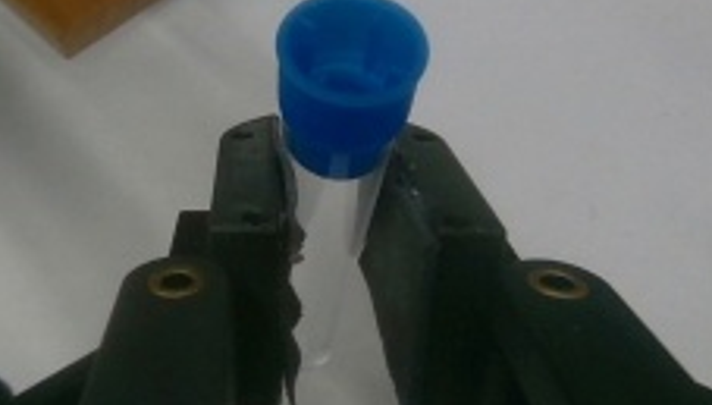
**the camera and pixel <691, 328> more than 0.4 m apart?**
no

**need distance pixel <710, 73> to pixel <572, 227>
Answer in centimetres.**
~9.6 cm

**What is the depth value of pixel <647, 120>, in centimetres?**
~26.6 cm

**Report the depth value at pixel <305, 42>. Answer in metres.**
~0.068 m

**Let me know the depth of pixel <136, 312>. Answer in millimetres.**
~67 mm

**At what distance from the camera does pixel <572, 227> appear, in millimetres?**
~241 mm

